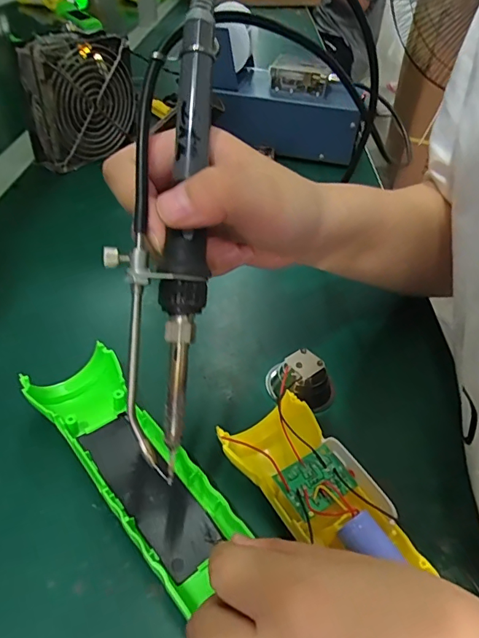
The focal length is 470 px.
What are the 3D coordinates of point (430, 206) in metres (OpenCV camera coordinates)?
(0.125, -0.074, 0.306)

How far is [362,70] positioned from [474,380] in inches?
77.16

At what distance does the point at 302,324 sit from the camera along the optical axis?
1.123 ft

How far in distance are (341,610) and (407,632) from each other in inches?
0.74

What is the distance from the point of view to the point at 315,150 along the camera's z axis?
54.7 cm

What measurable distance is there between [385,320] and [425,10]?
740 millimetres

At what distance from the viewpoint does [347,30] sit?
1668 millimetres

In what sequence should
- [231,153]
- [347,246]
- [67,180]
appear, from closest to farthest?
[231,153] < [347,246] < [67,180]

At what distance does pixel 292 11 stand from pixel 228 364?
4.445 ft

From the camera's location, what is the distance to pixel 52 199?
1.558ft

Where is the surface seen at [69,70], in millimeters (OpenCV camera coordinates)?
(-167, -245, 458)

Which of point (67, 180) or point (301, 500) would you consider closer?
point (301, 500)

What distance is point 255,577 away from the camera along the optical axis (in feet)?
0.49

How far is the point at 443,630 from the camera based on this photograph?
0.438 ft

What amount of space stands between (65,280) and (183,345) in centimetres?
23.9

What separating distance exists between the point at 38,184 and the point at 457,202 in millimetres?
408

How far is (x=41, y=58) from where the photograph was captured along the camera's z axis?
436 mm

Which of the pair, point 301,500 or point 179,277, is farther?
point 301,500

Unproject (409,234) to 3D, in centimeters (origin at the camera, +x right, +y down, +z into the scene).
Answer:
(10.6, -5.3, 28.9)

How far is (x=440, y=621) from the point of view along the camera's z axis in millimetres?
136

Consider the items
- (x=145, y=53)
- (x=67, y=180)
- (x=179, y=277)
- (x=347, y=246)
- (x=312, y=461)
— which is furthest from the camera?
(x=145, y=53)

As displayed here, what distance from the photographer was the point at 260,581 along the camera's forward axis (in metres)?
0.14

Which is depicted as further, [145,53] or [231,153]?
[145,53]
